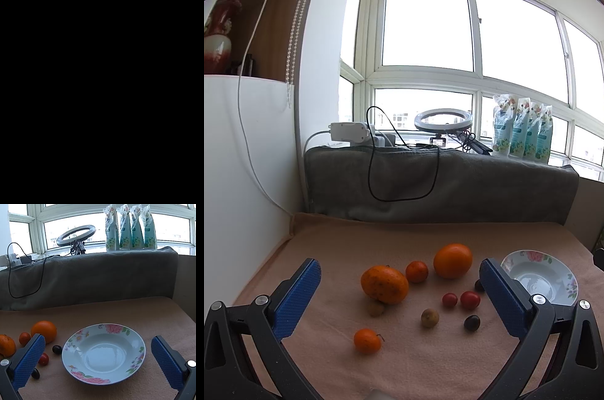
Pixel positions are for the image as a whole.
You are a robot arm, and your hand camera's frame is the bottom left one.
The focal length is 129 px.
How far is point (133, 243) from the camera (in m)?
0.557
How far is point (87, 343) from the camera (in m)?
0.305
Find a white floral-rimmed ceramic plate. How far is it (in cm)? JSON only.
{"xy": [92, 378], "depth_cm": 20.3}
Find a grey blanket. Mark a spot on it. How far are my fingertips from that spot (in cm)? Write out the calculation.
Where the fingertips would meet: at (98, 334), depth ~ 12.9 cm
Grey blanket: at (86, 278), depth ~ 42.6 cm
Forward = object depth - fingertip depth = 42.6 - 12.9 = 29.7 cm
Right of the fingertips ~ -3.8 cm
Down from the fingertips ~ -10.7 cm
Straight-line distance = sqrt(forward**2 + right**2 + down**2) = sqrt(29.7**2 + (-3.8)**2 + (-10.7)**2) = 31.8 cm
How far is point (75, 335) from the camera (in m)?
0.309
